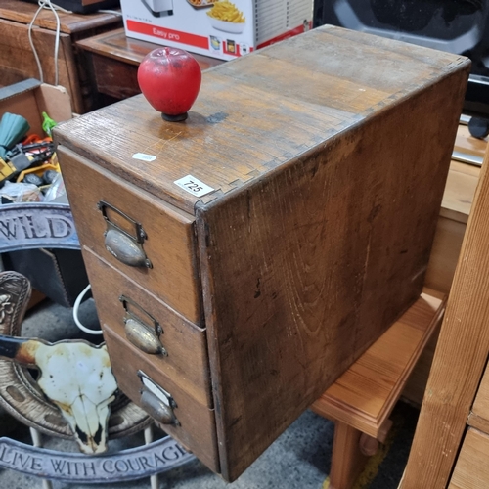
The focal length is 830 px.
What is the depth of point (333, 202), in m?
1.017
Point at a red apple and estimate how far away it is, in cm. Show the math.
Position in the image: (170, 81)
Edges: (161, 48), (179, 119)
Apparent size = √((179 − 161)² + (119 − 48)²) = 73 px
True size ≈ 8.5 cm
Depth = focal length × true size / apparent size = 830 × 8.5 / 73 = 96.6 cm
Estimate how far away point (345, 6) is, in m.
1.412
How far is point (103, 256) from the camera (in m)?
1.085
